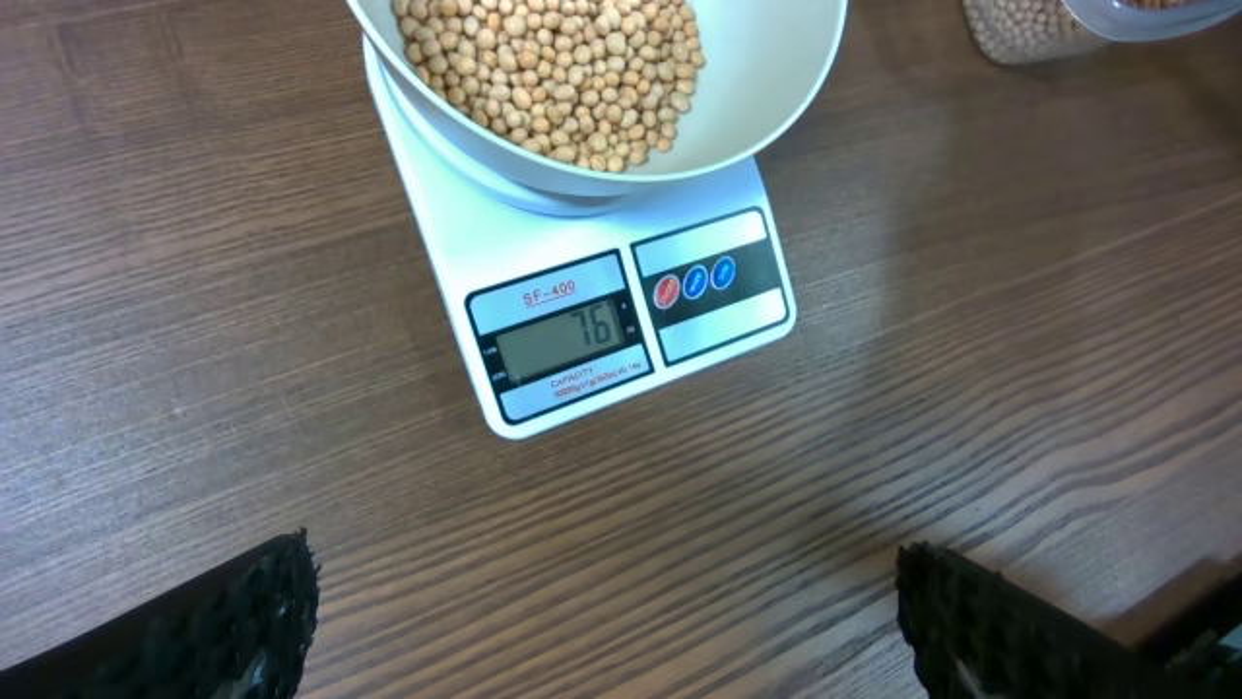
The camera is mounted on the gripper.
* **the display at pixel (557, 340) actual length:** 51 mm
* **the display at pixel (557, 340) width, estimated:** 20 mm
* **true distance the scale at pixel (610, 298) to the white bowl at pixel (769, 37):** 116 mm
